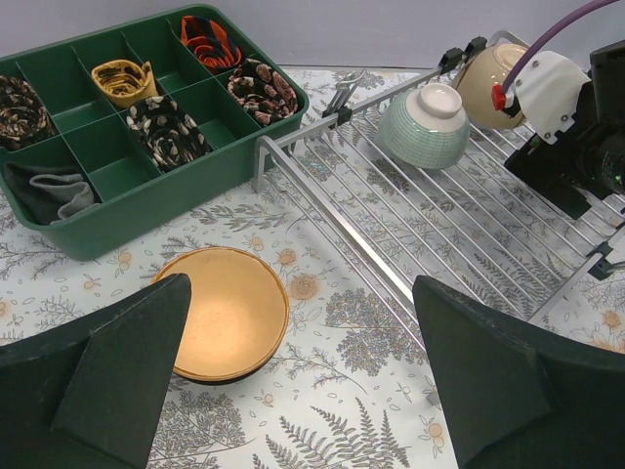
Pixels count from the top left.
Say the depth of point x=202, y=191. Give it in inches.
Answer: 16.3 in
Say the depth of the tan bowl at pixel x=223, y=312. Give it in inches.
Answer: 12.1 in
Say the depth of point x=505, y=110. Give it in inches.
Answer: 15.2 in
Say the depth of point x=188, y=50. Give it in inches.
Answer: 18.5 in
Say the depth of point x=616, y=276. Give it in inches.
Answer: 18.1 in
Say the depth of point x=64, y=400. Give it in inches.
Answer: 2.9 in
